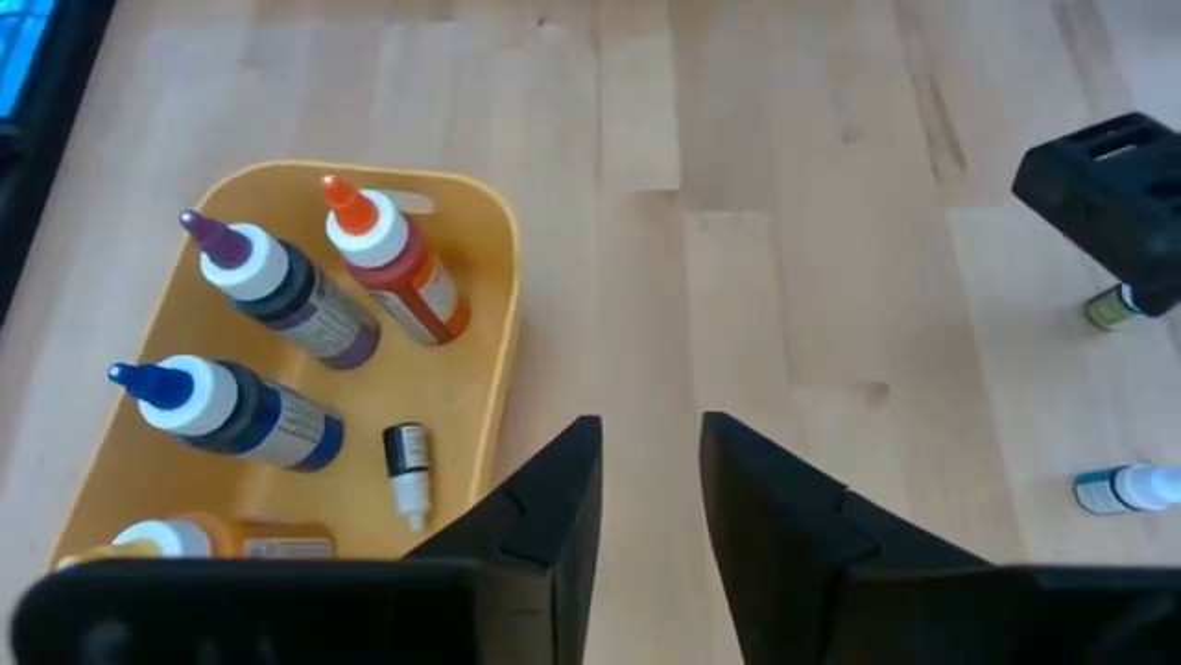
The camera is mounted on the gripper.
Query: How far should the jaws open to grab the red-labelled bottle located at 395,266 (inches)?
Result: 1.2 inches
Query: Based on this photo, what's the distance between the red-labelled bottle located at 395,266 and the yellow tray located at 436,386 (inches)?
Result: 3.3 inches
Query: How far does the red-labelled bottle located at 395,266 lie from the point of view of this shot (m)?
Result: 0.240 metres
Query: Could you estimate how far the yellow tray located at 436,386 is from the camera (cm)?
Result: 30.4 centimetres
